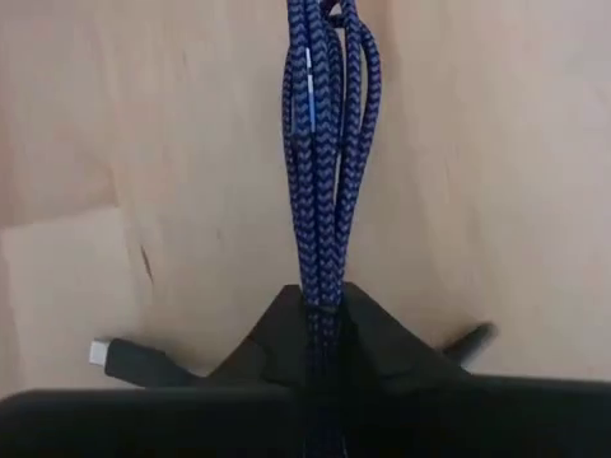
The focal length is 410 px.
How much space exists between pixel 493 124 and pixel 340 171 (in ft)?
0.182

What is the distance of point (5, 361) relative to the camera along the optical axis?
124 millimetres

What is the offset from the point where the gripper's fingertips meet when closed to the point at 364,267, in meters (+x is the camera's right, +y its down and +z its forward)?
(0.016, -0.007, 0.017)

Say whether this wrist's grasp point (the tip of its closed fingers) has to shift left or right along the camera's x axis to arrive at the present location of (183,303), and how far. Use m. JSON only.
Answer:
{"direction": "left", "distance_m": 0.040}

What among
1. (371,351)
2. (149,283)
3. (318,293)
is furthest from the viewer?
(149,283)

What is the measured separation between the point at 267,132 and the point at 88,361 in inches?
3.60

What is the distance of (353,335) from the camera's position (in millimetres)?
77

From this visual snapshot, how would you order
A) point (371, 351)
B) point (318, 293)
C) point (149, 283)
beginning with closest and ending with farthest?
1. point (371, 351)
2. point (318, 293)
3. point (149, 283)

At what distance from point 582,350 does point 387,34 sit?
0.365 ft

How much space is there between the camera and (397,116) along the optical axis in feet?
0.422

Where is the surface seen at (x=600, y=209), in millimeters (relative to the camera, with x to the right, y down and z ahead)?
(87, -6, 129)

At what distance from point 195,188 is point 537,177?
4.09 inches

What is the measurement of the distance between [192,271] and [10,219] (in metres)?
0.062

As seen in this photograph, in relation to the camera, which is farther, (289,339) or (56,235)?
(56,235)

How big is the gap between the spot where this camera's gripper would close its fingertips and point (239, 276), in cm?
2.8

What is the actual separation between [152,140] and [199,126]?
1.6 centimetres

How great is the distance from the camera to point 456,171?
0.128 metres

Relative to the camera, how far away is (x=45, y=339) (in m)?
0.124

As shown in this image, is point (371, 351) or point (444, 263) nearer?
point (371, 351)

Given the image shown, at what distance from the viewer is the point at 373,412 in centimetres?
6.6

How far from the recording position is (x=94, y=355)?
124 millimetres

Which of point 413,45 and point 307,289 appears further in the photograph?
point 413,45

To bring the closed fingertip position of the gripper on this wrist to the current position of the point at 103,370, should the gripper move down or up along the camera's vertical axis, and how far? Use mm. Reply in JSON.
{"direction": "down", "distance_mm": 25}

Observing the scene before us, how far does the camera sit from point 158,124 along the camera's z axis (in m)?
0.127

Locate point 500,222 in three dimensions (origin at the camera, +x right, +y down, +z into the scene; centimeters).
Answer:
(5.8, -0.2, 12.8)

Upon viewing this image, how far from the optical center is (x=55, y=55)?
0.418 feet

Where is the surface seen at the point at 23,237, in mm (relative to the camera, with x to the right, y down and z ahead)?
(-91, 3, 125)
